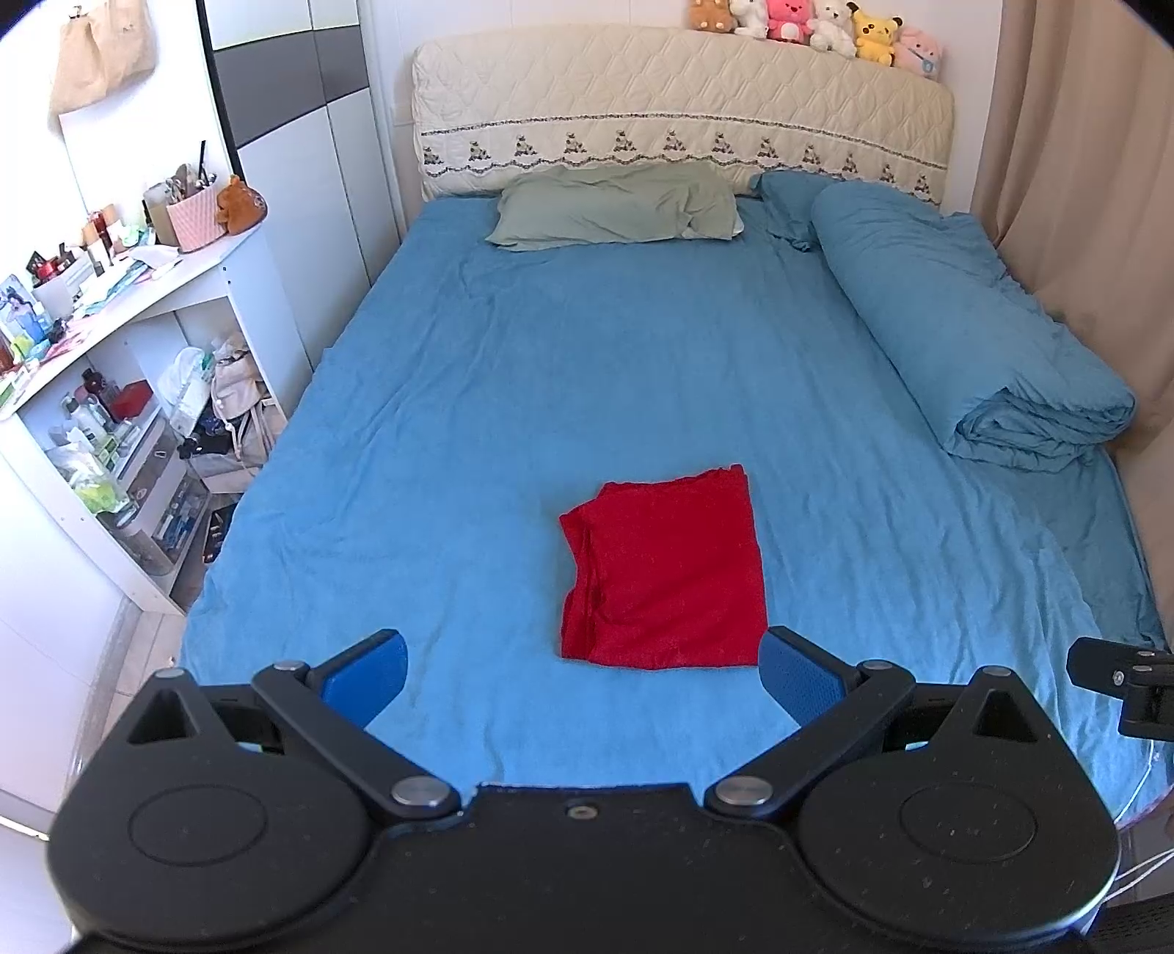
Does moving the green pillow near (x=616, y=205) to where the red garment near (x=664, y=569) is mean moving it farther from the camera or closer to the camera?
Closer.
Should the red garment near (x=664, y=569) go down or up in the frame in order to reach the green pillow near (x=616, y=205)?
Up.
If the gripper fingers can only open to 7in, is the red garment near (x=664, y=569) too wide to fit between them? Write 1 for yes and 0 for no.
1
